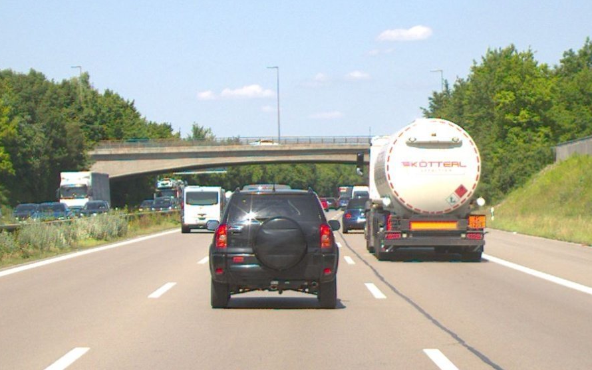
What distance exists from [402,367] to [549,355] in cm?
227

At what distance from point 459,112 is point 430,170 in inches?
59.8

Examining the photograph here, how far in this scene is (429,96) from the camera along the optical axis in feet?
175

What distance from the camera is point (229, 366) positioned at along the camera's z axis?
20.4 m

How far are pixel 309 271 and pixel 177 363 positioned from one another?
9.02 m

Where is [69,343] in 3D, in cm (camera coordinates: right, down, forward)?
(-237, 164, 2378)

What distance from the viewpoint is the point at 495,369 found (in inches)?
803

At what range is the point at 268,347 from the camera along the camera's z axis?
23.0 meters

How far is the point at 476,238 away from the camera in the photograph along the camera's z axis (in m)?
52.9

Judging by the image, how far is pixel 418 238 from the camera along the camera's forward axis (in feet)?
174

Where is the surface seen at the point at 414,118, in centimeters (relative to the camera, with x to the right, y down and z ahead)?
(276, -154, 5343)

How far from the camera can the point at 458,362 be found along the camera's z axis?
21.0 m

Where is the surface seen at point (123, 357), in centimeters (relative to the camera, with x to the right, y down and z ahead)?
(-164, 163, 2161)

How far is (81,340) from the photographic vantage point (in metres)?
24.0

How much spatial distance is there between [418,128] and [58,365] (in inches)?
1291

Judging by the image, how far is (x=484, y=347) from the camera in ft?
76.1
